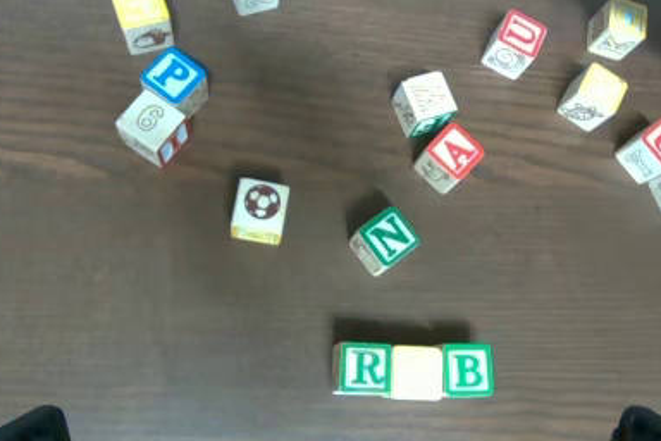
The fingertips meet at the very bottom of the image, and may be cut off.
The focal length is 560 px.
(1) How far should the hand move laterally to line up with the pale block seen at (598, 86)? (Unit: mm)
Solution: right by 182 mm
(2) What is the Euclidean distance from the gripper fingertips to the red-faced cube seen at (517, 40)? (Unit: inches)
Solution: 14.3 in
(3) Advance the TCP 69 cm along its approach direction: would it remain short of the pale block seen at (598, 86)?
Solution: nope
